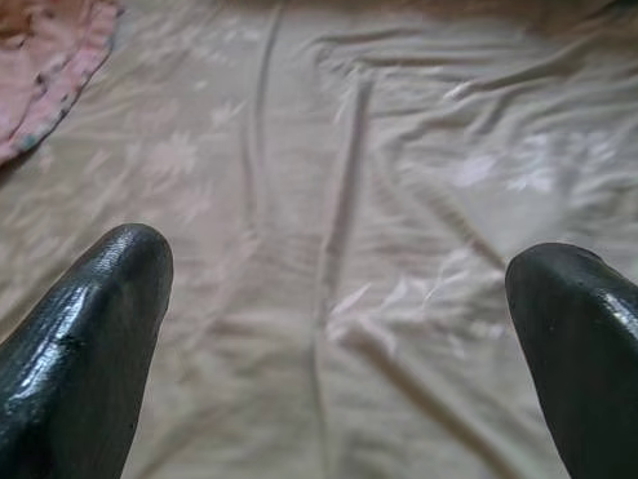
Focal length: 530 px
Input: How far off is the spot at (399, 17) from the wrinkled beige sheet at (402, 183)?
Output: 14.3 inches
Input: What's the additional depth of the wrinkled beige sheet at (402, 183) compared with the spot at (286, 298)?
Output: 3.4 inches
Input: The spot at (390, 14) to the spot at (420, 212), how far?
Output: 16.6 inches
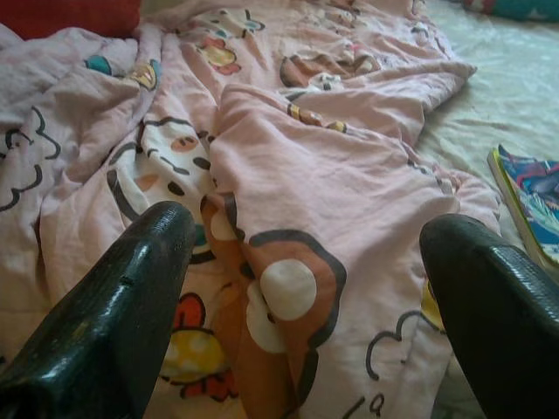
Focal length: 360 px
Input: How far off is the blanket at (306, 175) from the spot at (105, 264)?
Output: 10.0 inches
Input: The spot at (216, 248) to the spot at (123, 54), how far?
Output: 13.5 inches
